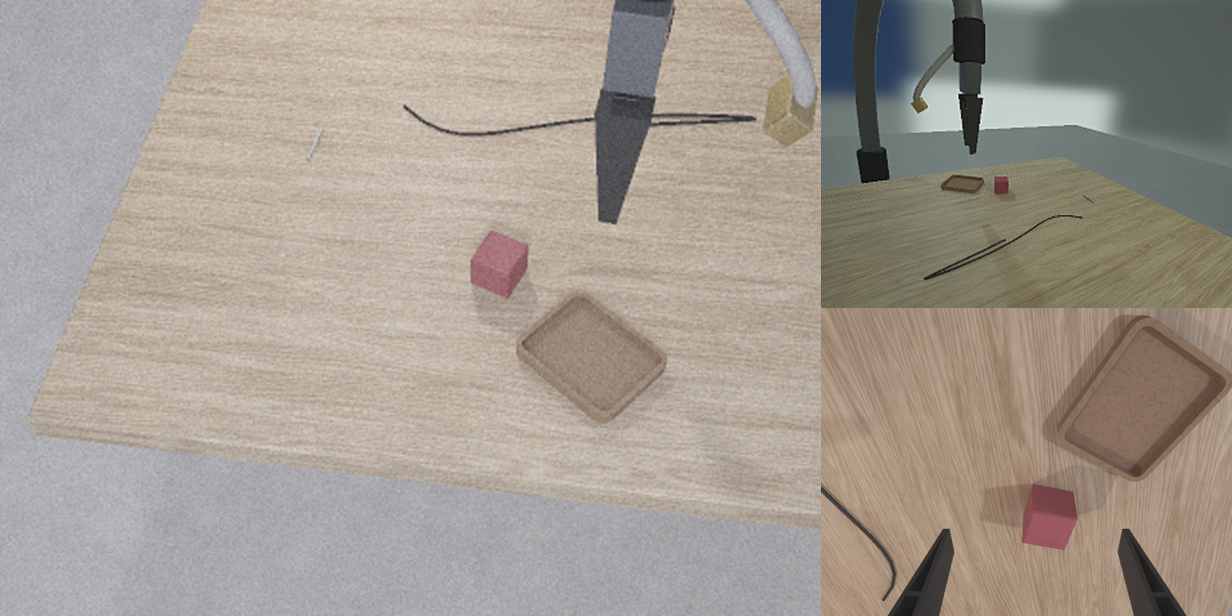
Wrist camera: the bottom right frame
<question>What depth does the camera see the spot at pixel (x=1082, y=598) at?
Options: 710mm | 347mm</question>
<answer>347mm</answer>
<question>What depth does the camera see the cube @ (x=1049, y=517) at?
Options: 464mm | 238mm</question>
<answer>238mm</answer>
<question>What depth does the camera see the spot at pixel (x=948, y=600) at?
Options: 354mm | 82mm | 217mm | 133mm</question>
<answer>354mm</answer>
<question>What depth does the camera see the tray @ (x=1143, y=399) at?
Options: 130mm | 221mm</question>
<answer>221mm</answer>
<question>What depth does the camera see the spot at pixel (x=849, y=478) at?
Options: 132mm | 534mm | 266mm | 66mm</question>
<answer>266mm</answer>
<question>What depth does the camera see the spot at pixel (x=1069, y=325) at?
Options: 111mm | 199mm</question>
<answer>199mm</answer>
